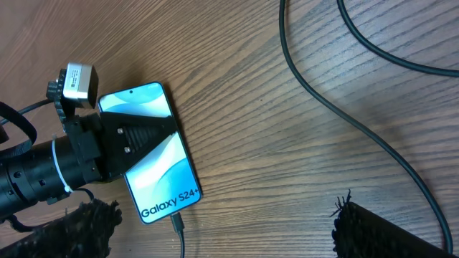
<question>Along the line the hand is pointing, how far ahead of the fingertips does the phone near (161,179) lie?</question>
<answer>0.156 m</answer>
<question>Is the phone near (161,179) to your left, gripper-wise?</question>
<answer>Yes</answer>
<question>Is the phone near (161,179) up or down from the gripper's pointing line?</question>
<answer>Down</answer>
